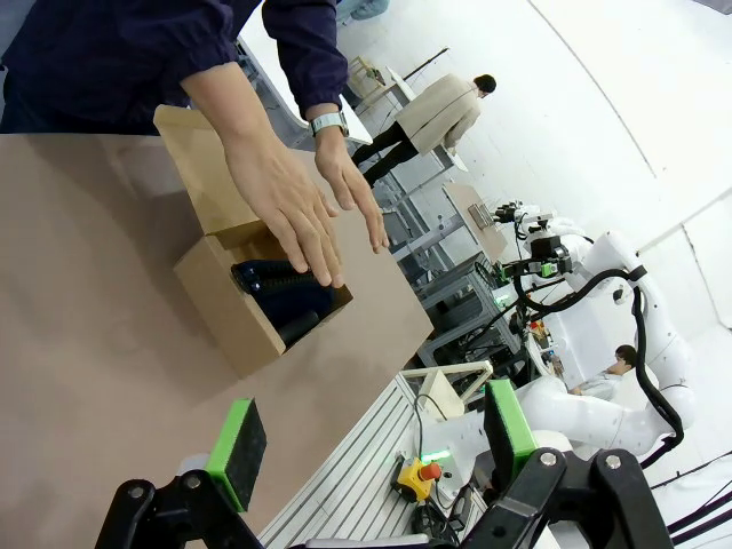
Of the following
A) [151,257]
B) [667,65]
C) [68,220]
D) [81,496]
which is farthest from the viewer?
[667,65]

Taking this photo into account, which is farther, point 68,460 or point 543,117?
point 543,117

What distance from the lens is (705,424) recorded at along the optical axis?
232.3cm

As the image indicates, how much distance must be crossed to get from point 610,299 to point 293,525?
2.868 meters

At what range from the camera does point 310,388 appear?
641 millimetres

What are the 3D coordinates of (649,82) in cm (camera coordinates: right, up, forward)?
(278.5, 194.8, 307.8)

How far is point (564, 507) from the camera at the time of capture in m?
0.088

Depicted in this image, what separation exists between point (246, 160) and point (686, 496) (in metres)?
3.110

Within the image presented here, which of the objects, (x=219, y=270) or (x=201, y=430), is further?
(x=219, y=270)

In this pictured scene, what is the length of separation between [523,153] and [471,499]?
11.800ft

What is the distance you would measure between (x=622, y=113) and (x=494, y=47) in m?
1.456

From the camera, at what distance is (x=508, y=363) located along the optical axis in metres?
2.672

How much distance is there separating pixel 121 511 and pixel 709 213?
4.709 m

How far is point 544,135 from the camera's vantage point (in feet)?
12.138

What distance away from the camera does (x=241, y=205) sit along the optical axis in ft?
1.911

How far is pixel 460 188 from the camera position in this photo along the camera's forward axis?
2.764 meters

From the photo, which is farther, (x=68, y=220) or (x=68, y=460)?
(x=68, y=220)

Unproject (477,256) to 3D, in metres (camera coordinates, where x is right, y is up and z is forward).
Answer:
(0.827, 0.178, 3.014)

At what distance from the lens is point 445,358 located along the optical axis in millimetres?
2864

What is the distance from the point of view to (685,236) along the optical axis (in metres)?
3.302

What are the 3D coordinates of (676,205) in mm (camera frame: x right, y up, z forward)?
(3095, 753, 3279)

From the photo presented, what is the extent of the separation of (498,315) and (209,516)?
2502mm

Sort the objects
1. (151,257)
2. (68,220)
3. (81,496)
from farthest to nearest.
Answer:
(151,257) > (68,220) > (81,496)
